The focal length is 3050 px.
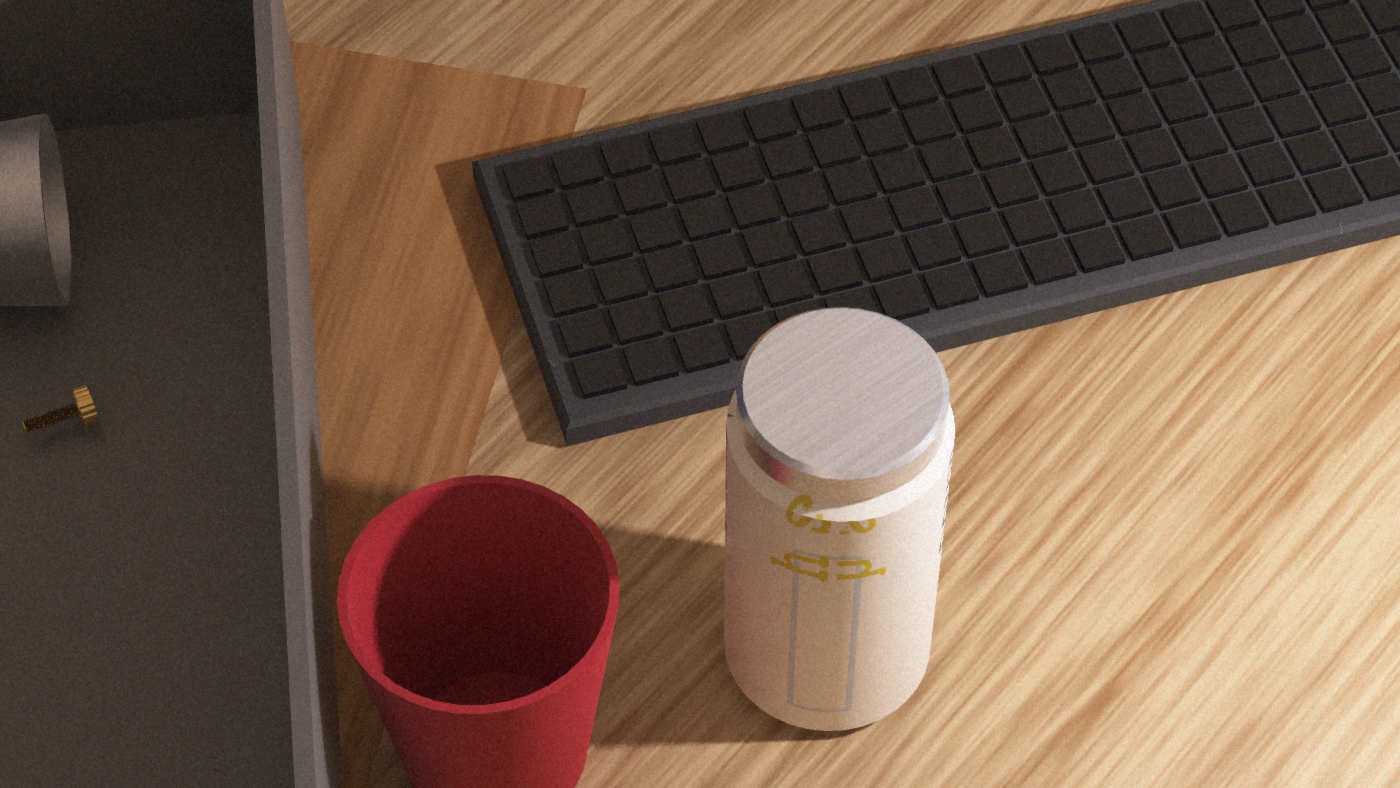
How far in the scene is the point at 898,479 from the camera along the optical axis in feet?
2.975

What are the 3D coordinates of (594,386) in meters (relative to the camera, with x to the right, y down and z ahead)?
(-0.037, -0.003, 1.083)

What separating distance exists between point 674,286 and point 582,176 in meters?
0.062

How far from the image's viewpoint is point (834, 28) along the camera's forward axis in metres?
1.208

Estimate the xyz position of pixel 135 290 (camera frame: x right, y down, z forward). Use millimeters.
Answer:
(-208, -38, 1126)

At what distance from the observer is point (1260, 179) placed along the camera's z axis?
1.139 meters

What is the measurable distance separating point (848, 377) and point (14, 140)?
33.9 cm

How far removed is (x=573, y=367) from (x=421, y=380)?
0.190 ft

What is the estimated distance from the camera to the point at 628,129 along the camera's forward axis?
1158 millimetres

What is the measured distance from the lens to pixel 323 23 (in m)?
1.210

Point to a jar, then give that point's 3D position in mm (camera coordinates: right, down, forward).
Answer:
(835, 516), at (40, 37, 912)

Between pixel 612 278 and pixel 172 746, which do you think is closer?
pixel 172 746

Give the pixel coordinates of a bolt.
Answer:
(55, 416)

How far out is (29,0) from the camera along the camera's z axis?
111.4cm

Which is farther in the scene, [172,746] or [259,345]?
[259,345]

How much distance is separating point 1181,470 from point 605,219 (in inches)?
9.06

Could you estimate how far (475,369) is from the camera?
1108 mm

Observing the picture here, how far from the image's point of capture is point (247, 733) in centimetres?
101.6
